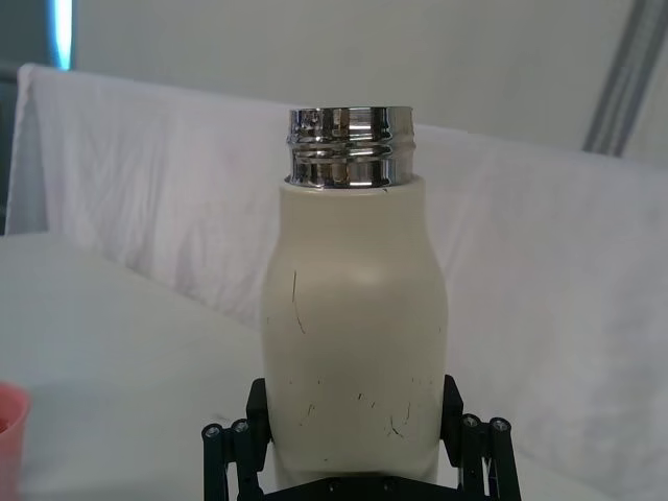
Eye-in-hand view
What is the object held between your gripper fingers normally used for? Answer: It is normally used for holding and carrying drinks.
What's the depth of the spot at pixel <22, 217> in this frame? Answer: Roughly 35.1 inches from the viewpoint.
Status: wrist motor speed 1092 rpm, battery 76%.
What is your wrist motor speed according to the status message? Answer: The wrist motor speed is 1092 rpm.
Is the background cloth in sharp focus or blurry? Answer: Somewhat blurry.
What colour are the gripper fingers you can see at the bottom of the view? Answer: The gripper fingers are black.
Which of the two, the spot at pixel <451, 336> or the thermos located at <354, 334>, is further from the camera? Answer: The spot at pixel <451, 336> is the farther one.
